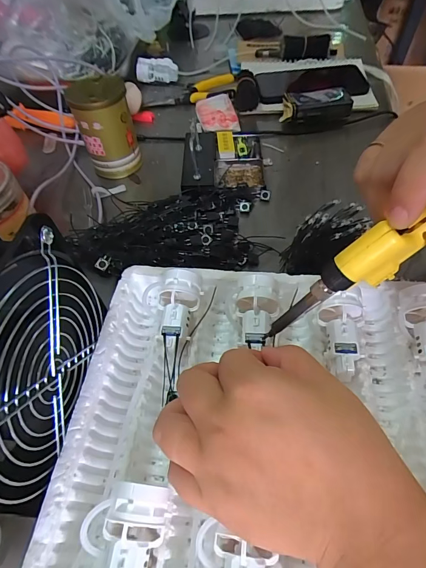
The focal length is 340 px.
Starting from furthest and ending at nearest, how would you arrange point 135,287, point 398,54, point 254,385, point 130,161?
point 398,54, point 130,161, point 135,287, point 254,385

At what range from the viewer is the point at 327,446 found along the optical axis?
0.156m

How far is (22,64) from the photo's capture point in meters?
0.472

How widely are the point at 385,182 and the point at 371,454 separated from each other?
143 mm

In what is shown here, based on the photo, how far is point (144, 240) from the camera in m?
0.362

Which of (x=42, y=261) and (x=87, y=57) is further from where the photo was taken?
(x=87, y=57)

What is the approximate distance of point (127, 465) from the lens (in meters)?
0.228

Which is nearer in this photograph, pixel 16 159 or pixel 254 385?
pixel 254 385

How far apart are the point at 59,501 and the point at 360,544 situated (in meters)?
0.169

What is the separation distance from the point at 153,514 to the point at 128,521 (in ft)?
0.046

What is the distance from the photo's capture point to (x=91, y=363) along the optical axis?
25.6cm

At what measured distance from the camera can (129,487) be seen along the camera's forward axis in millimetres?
195

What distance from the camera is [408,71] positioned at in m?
0.739

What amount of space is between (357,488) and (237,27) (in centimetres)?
85.2

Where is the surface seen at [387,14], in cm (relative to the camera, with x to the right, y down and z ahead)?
(81.6, -125.8, 160.3)

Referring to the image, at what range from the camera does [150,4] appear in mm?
594

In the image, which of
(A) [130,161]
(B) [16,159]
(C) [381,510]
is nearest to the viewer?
(C) [381,510]

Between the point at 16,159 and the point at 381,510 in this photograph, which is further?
the point at 16,159

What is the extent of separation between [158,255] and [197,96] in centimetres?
33.0

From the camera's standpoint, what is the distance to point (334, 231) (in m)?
0.369

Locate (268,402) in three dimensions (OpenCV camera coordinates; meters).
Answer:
(0.027, 0.058, 0.170)

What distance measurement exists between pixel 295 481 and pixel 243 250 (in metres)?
0.238

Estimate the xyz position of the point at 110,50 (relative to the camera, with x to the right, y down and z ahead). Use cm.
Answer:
(-15.3, -34.8, 51.1)
